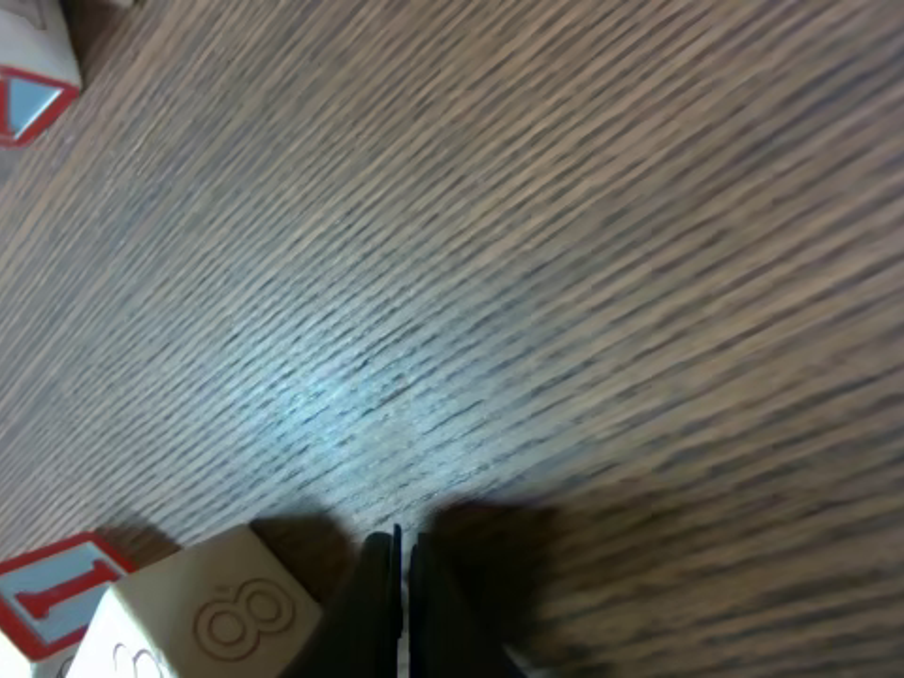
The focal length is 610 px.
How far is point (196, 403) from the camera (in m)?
0.125
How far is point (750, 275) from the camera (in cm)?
7.2
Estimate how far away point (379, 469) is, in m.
0.103
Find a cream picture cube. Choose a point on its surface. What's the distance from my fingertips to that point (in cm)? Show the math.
Where the fingertips would meet: pixel (403, 561), depth ≈ 9.5 cm
Cream picture cube: pixel (211, 614), depth ≈ 9.7 cm
Forward = object depth - fingertip depth = 9.7 - 9.5 = 0.2 cm
Right of the fingertips ≈ -3.1 cm
Down from the fingertips ≈ 1.0 cm
Straight-line distance = √(forward² + right² + down²) = √(0.2² + (-3.1)² + 1.0²) = 3.3 cm
